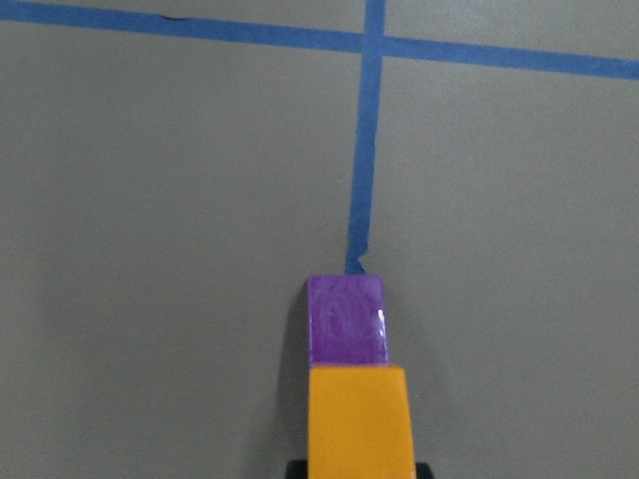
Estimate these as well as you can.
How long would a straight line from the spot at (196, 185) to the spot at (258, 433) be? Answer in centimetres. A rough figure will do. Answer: Roughly 12 cm in a straight line.
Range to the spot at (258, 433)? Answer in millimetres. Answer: The camera is 204 mm from the spot at (258, 433).
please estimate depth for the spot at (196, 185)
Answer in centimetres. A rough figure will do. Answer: It's roughly 21 cm from the lens.
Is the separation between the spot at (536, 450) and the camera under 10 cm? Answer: no
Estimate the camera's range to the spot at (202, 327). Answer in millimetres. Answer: Its depth is about 207 mm.
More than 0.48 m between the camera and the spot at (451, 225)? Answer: no
